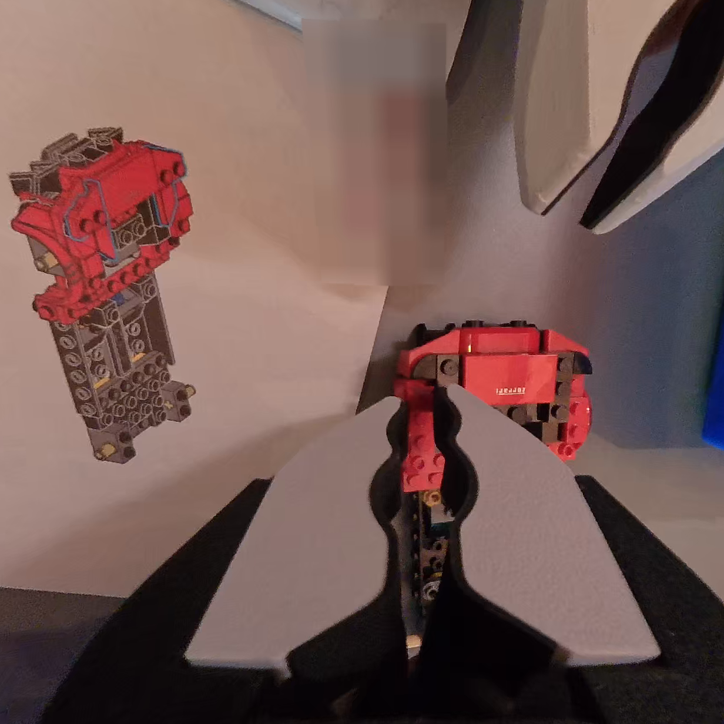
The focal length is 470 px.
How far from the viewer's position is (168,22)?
152 mm

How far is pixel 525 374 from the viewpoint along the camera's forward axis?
146 millimetres

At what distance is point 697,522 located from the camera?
0.20m

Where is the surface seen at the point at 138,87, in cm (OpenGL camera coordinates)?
(-5.7, 7.1, -15.2)

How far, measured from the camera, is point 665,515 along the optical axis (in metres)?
0.19

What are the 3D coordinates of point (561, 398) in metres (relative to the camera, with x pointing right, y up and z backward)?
(0.069, -0.014, -0.152)

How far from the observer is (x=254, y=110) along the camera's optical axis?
15.7 cm

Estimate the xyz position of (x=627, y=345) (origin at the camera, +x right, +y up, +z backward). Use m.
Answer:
(0.110, 0.005, -0.183)

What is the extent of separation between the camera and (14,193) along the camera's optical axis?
5.92 inches

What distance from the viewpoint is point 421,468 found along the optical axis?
0.492ft

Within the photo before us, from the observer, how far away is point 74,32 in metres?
0.15

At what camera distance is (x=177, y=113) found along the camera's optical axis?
0.15 metres
